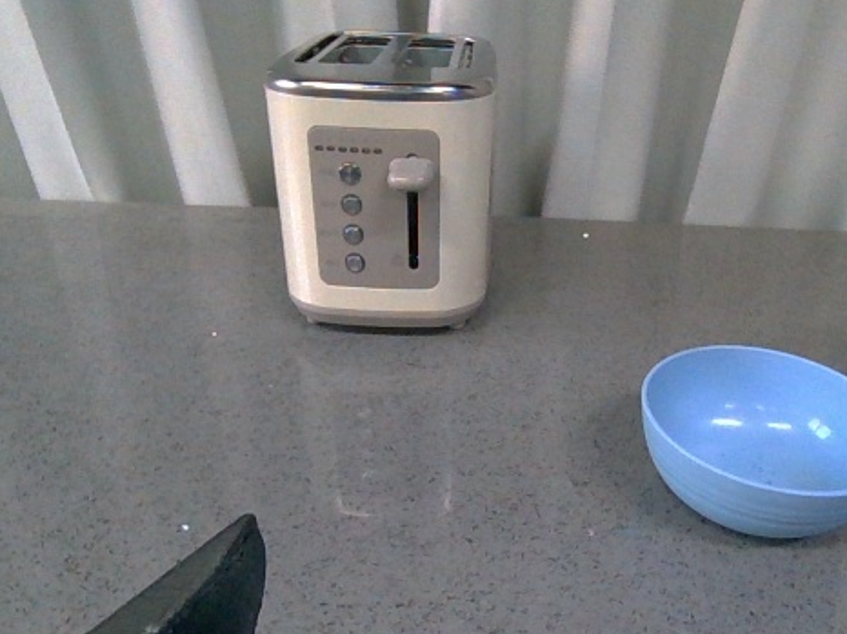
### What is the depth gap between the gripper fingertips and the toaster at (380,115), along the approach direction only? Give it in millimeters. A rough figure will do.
approx. 394 mm

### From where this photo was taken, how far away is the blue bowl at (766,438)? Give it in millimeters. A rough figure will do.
approx. 427 mm

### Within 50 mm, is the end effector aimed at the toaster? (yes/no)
no

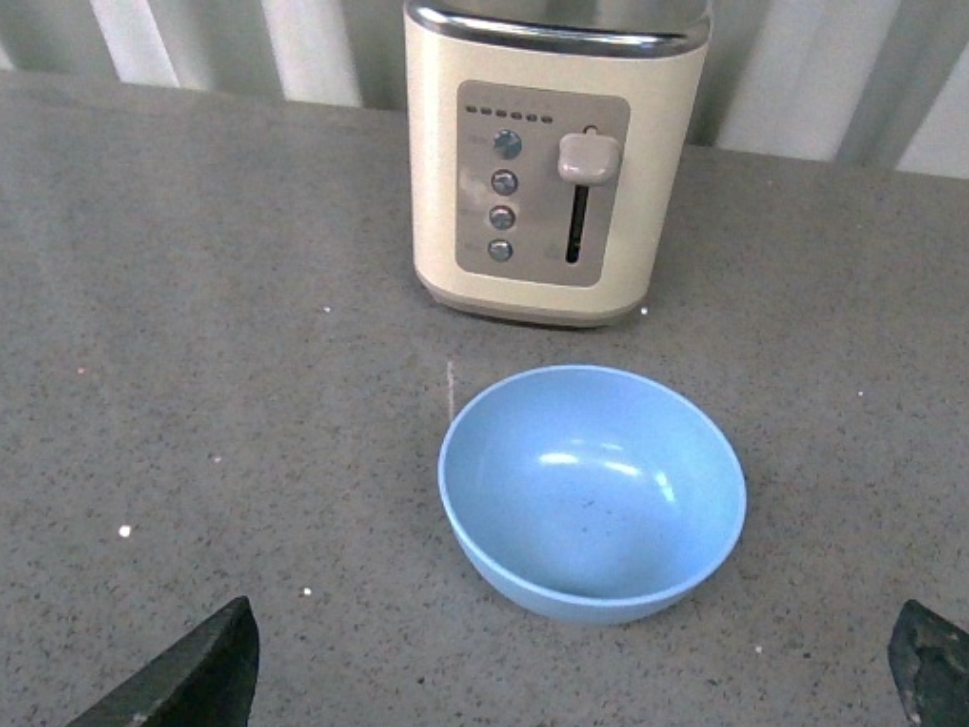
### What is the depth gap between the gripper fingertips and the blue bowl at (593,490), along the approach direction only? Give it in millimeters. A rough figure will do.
approx. 252 mm

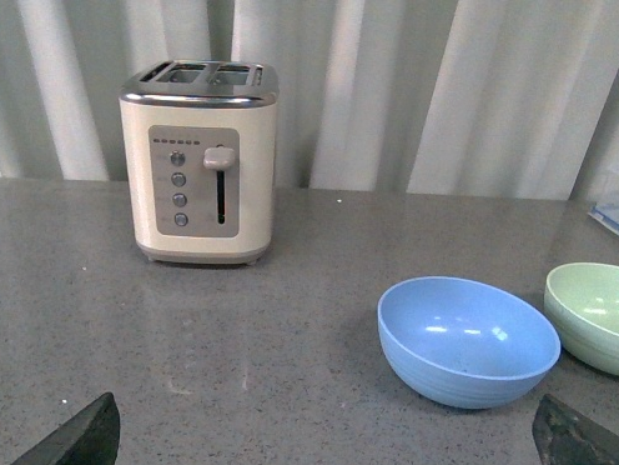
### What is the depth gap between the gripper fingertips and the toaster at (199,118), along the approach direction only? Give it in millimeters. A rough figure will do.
approx. 393 mm

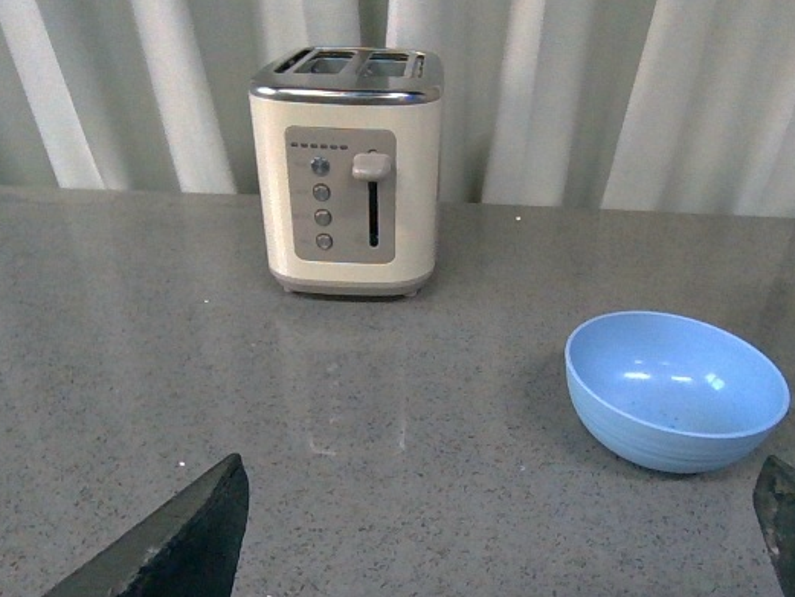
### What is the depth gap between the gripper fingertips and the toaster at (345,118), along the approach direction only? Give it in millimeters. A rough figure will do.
approx. 393 mm

